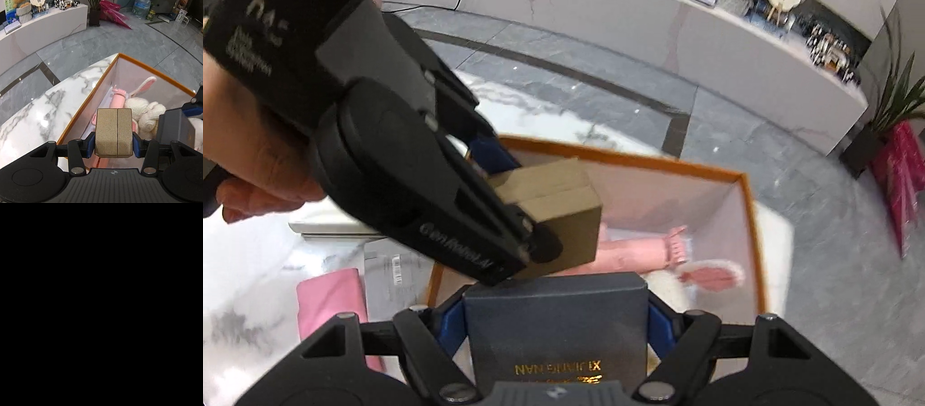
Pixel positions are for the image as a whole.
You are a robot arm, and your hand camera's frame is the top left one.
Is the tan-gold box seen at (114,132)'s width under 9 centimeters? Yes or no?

Yes.

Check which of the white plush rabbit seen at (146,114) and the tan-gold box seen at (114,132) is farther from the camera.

white plush rabbit

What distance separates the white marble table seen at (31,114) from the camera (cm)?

23.9

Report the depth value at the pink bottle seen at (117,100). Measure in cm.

24.5

